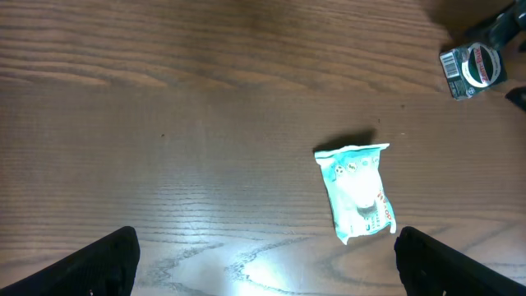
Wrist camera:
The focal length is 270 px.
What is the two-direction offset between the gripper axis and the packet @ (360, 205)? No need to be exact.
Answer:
Right: 11 cm, down: 13 cm.
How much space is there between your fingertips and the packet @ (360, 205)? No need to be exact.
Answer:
26 cm.
